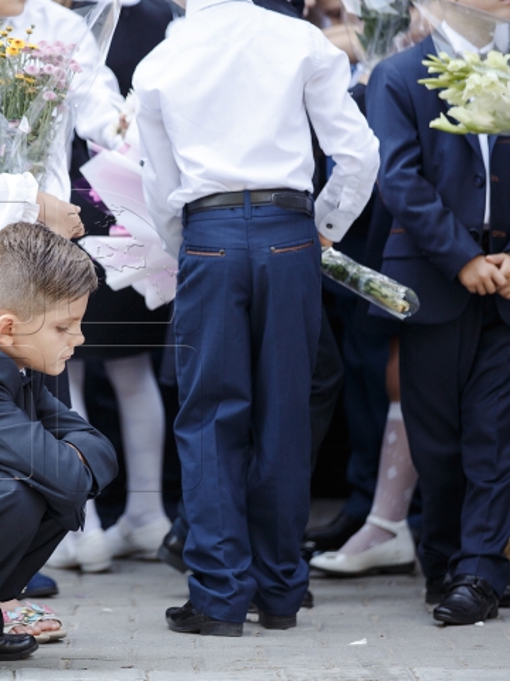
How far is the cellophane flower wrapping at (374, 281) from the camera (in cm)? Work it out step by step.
Edges: (321, 254), (418, 310)
True span ≈ 31.5 cm
Span in the image = √((418 − 321)² + (310 − 254)²) = 112 px
Focal length ≈ 2600 px
Distance = focal length × true span ÷ span in the image = 2600 × 31.5 ÷ 112 = 731.2 cm
